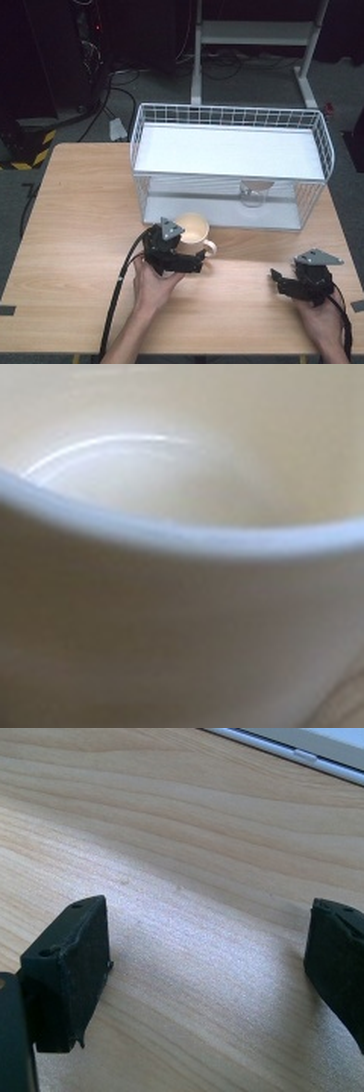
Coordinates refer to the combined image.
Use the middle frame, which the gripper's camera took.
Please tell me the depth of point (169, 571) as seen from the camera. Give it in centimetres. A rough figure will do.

~7 cm

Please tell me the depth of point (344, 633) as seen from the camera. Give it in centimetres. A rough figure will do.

~9 cm

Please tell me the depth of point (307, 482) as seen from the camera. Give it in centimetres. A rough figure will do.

~15 cm

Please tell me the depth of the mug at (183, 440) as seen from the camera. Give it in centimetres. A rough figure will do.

~17 cm

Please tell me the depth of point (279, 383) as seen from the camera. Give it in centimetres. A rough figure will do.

~14 cm

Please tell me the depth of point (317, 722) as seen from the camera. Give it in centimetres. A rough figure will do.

~15 cm

